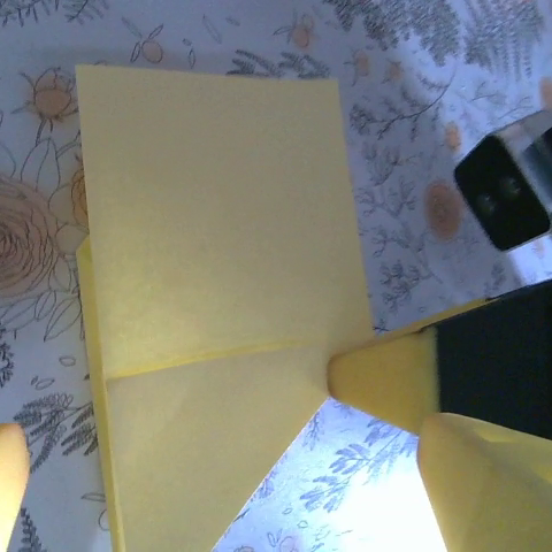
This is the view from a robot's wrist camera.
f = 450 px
In the eye-in-hand camera, the up/down gap between the gripper's aim and the thin yellow paper sheet located at (223,276) is 1 millimetre up.
Projected onto the approach axis, the distance from the fingertips to the thin yellow paper sheet located at (223,276) comes to 77 millimetres.
